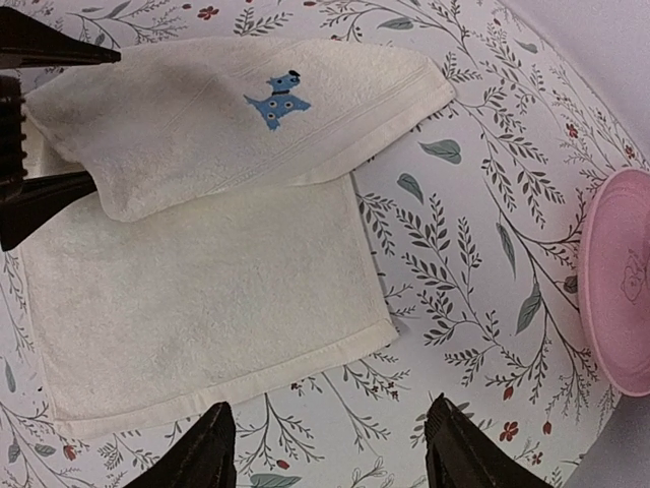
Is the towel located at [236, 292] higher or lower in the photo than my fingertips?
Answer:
Higher.
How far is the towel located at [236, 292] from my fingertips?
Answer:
Approx. 4.8in.
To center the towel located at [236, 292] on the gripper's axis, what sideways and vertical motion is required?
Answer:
Left: 2.2in and down: 1.0in.
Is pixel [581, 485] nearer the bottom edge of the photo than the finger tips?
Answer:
Yes.
